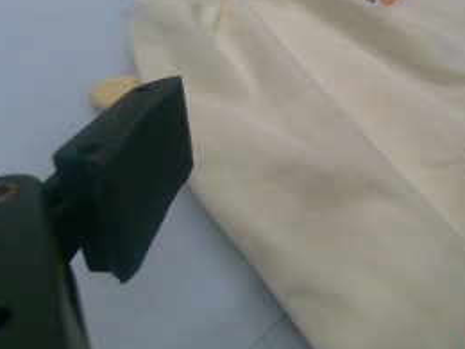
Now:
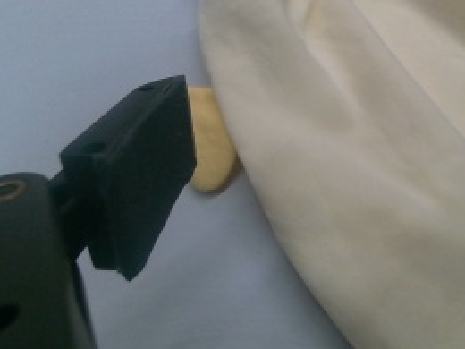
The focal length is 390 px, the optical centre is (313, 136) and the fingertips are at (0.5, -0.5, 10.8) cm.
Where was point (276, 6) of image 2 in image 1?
[186, 11]
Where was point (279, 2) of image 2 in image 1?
[190, 9]
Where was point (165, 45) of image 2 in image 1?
[104, 49]
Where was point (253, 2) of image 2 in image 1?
[168, 9]
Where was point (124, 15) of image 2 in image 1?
[70, 28]
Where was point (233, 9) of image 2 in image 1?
[153, 16]
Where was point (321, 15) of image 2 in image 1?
[227, 19]
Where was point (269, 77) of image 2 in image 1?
[181, 65]
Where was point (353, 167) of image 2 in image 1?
[244, 124]
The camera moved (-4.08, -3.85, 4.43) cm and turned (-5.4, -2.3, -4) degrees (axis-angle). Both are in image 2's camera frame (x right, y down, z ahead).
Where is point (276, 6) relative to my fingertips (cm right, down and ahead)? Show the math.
Same point in image 1: (186, 11)
Lens distortion: small
With the camera's turn undone = (186, 11) rotated by (5.4, 2.3, 4) degrees = (209, -37)
Disparity in x = 209 - 276 = -67 px
Pixels from centre = 209 - 313 = -104 px
Depth = (focal length × move right - pixels from centre × move ahead) / disparity = (390 × (-4.08) - (-104) × 4.43) / (-67) = (-1591.2 - (-460.72)) / (-67) = -1130.48 / (-67) = 16.9 cm
Right of the camera = (x - centre x) × depth / focal length = (276 - 313) × 16.9 / 390 = -1.6 cm
Down from the camera = (y - centre y) × depth / focal length = (6 - 136) × 16.9 / 390 = -5.6 cm
From the fingertips = (right, down, depth) - fingertips = (-1.6, -5.6, 16.9) - (0.5, -0.5, 10.8) = (-2.1, -5.1, 6.1) cm
Between the fingers? no
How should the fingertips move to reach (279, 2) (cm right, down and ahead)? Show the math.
Same point in image 1: (190, 9)
Lens distortion: small
With the camera's turn undone = (190, 9) rotated by (5.4, 2.3, 4) degrees = (213, -39)
Disparity in x = 213 - 279 = -66 px
Pixels from centre = 213 - 313 = -100 px
Depth = (focal length × move right - pixels from centre × move ahead) / disparity = (390 × (-4.08) - (-100) × 4.43) / (-66) = (-1591.2 - (-443)) / (-66) = -1148.2 / (-66) = 17.4 cm
Right of the camera = (x - centre x) × depth / focal length = (279 - 313) × 17.4 / 390 = -1.5 cm
Down from the camera = (y - centre y) × depth / focal length = (2 - 136) × 17.4 / 390 = -6.0 cm
From the fingertips = (right, down, depth) - fingertips = (-1.5, -6.0, 17.4) - (0.5, -0.5, 10.8) = (-2.0, -5.5, 6.6) cm
Between the fingers? no
